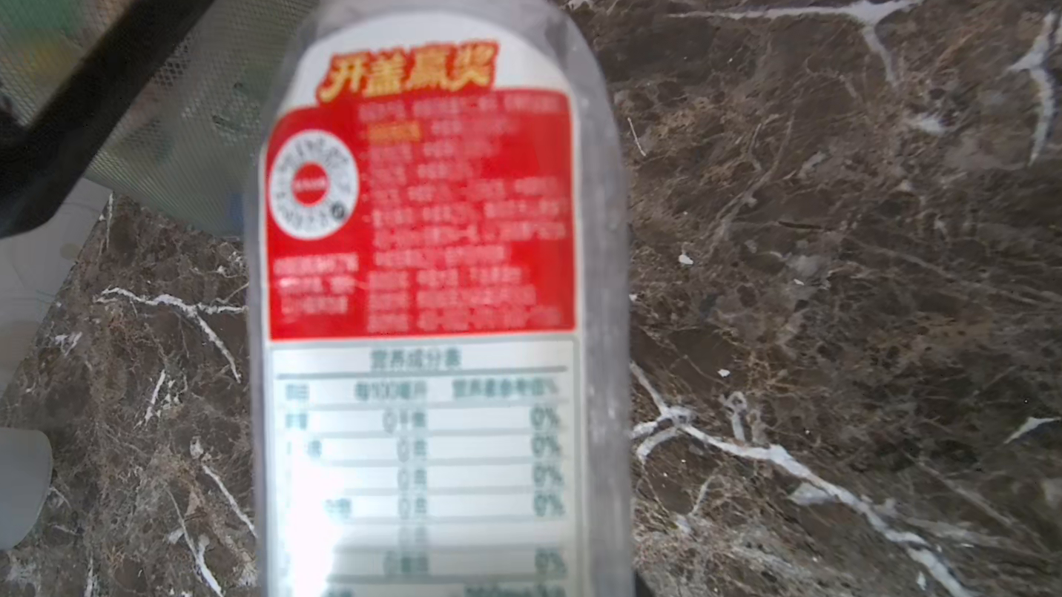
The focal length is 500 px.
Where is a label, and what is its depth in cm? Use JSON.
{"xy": [426, 440], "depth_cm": 6.1}
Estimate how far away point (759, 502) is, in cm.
21.4
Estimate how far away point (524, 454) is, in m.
0.061
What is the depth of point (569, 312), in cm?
6.2
